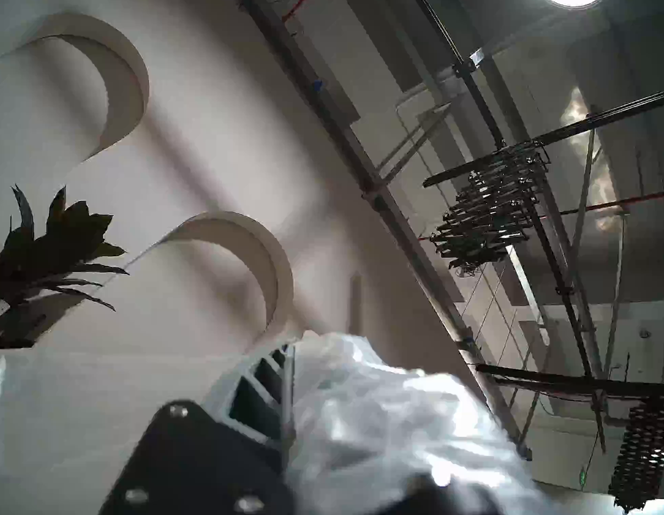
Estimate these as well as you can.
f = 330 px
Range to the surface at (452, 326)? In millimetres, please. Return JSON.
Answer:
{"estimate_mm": 2974}
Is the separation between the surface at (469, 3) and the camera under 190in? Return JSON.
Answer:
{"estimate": true}
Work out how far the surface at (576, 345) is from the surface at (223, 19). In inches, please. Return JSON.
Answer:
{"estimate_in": 226}
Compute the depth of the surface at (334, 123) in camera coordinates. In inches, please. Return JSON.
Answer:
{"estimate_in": 88}
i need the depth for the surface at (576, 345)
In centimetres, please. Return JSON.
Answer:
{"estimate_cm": 458}
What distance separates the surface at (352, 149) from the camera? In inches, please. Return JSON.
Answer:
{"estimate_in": 91}
